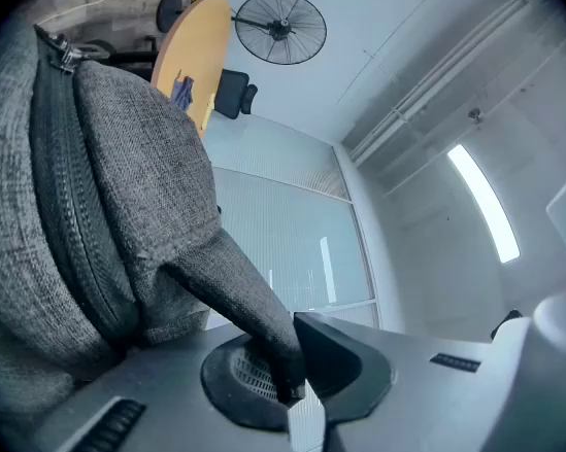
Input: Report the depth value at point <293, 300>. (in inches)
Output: About 38.4 in.
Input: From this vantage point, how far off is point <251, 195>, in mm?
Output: About 1189 mm.
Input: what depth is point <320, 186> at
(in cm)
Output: About 158.4 cm.
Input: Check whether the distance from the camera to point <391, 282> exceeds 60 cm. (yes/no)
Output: Yes.
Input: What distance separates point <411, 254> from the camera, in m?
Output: About 1.805 m.
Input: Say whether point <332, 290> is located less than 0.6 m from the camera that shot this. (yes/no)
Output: No.
